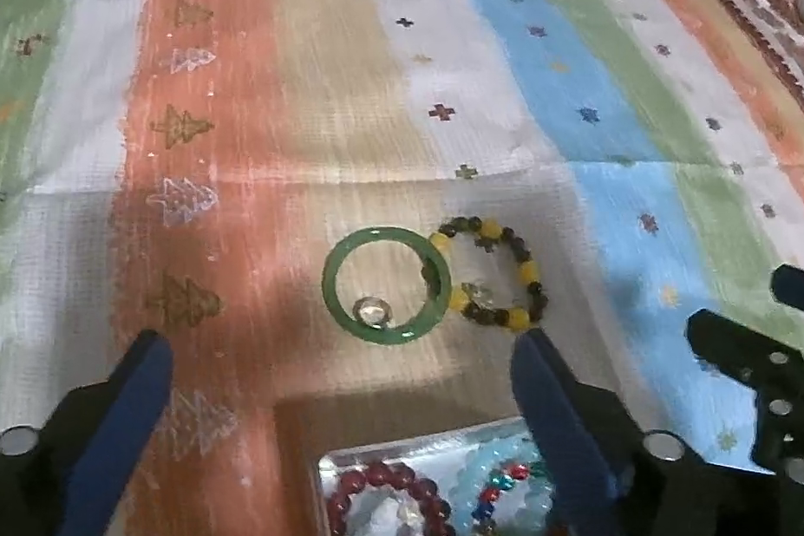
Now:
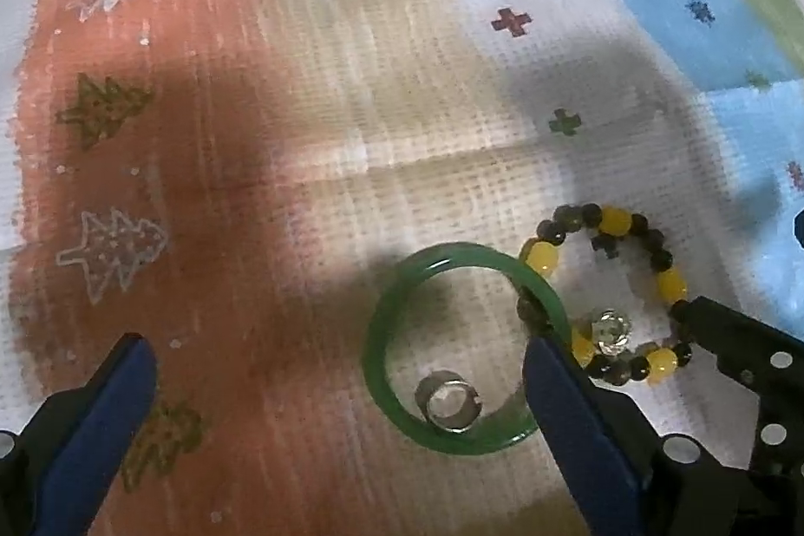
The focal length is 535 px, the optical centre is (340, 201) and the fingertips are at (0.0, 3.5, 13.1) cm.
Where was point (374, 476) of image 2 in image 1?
[321, 350]
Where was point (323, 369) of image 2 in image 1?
[297, 283]
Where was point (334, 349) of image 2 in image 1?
[305, 274]
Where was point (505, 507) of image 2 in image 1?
[403, 381]
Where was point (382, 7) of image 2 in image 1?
[360, 94]
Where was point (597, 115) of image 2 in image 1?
[488, 169]
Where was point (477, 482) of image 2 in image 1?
[385, 362]
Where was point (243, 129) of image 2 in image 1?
[266, 149]
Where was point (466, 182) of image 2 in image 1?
[396, 196]
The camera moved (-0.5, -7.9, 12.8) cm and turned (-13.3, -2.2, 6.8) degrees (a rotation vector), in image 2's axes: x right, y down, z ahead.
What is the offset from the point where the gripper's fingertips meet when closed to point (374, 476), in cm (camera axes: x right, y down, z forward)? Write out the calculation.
In image 1: (321, 350)
Lens distortion: too large to triangulate
Depth ≈ 16.0 cm
Right of the camera ≈ 1.1 cm
Down from the camera ≈ 9.1 cm
From the fingertips = (right, down, depth) - fingertips = (1.1, 9.1, 16.0) - (0.0, 3.5, 13.1) = (1.1, 5.6, 2.9) cm
Between the fingers? no
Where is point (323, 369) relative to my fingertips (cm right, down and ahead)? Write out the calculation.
In image 1: (297, 283)
Lens distortion: small
Corrected for the turn = (297, 283) rotated by (13.3, 2.2, -6.8) degrees = (321, 162)
Disparity in y = 162 - 369 = -207 px
Pixels from centre = 162 - 201 = -39 px
Depth = (focal length · move down - pixels from centre · move ahead) / disparity = (535 · (-7.9) - (-39) · 12.8) / (-207) = (-4226.5 - (-499.2)) / (-207) = -3727.3 / (-207) = 18.0 cm
Right of the camera ≈ -0.6 cm
Down from the camera ≈ 5.9 cm
From the fingertips = (right, down, depth) - fingertips = (-0.6, 5.9, 18.0) - (0.0, 3.5, 13.1) = (-0.6, 2.4, 4.9) cm
Between the fingers? no
